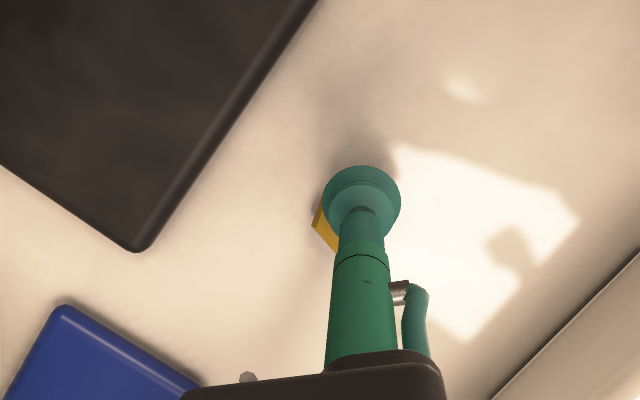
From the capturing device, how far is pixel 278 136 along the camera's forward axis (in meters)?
0.25

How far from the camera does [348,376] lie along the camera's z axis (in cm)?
6.2

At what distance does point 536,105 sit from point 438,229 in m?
0.07

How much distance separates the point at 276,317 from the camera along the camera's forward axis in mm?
279

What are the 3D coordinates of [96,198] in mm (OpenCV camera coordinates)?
(-100, -1, 248)

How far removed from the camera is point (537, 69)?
229mm

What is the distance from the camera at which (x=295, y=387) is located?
0.06 meters

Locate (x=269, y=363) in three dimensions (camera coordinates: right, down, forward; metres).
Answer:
(-0.026, 0.085, 0.289)

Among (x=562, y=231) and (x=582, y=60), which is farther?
(x=562, y=231)

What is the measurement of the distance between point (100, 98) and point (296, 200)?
0.10m

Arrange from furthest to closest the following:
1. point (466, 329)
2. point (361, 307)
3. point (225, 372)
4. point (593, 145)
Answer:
point (225, 372)
point (466, 329)
point (593, 145)
point (361, 307)

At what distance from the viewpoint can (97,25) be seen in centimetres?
22.3

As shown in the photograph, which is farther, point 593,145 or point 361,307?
point 593,145

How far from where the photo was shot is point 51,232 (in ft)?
0.91

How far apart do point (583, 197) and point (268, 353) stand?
0.555 ft

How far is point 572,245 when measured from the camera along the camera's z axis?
25.2 centimetres

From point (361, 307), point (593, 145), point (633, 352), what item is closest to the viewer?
point (361, 307)

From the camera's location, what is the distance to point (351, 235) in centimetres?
18.6

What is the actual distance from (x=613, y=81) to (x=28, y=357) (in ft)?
1.01

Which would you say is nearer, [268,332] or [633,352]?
[633,352]

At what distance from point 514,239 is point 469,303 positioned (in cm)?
3.8

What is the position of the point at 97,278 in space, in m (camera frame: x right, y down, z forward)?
(-0.113, 0.040, 0.282)

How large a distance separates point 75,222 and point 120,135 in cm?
6.3
